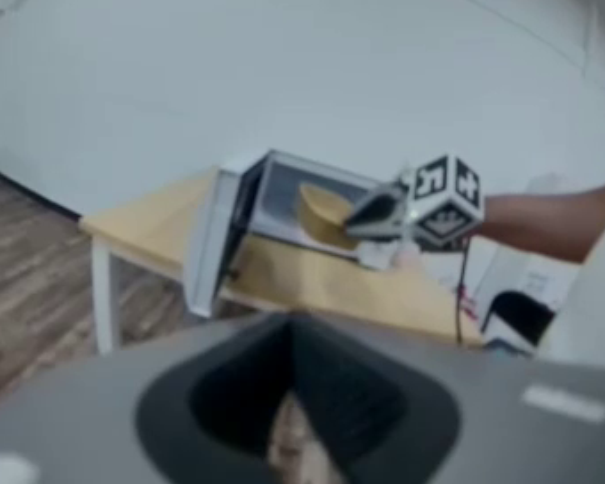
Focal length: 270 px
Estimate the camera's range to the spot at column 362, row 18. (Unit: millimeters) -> 1104 mm
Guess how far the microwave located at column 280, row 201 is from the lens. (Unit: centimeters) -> 72 cm
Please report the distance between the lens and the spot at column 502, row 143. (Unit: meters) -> 1.34 m
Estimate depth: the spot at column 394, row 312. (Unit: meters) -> 0.63 m
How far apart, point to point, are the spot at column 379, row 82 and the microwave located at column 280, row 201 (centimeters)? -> 102 cm
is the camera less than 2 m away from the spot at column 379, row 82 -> yes
